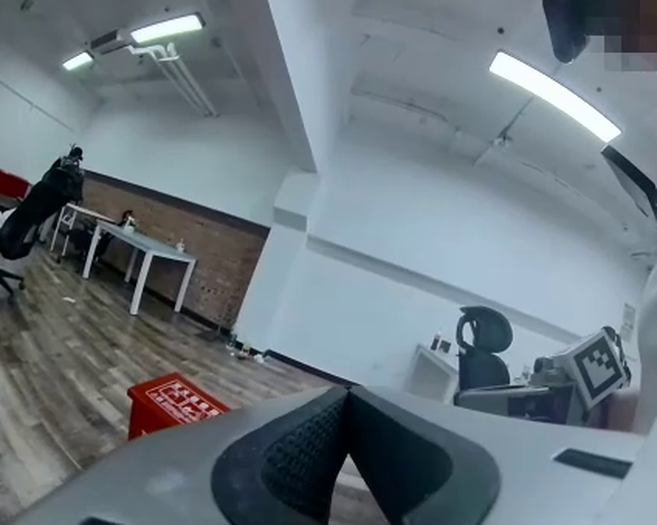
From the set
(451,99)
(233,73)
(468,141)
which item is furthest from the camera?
(233,73)

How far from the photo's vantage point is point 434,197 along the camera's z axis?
2521 mm

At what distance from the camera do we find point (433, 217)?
98.05 inches

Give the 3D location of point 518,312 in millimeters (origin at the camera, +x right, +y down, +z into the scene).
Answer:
(2235, 571, 2243)

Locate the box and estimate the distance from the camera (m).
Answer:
[175, 406], 0.535 m

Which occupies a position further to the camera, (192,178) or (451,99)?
(192,178)

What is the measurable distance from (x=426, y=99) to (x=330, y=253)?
2.070 metres

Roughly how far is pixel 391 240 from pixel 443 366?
4.573 ft

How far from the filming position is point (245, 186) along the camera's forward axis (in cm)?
285.7

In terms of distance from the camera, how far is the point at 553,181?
2.114m

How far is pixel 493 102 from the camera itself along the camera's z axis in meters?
1.810

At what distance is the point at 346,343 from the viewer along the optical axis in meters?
2.520

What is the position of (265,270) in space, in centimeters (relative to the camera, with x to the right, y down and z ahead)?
(-69.7, 8.4, 256.8)

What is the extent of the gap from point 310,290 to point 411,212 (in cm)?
144.3

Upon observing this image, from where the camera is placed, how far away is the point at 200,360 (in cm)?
186.7

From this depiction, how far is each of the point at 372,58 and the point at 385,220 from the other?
1765mm

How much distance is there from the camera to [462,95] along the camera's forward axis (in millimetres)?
1927

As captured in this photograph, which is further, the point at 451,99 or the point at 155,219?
the point at 155,219
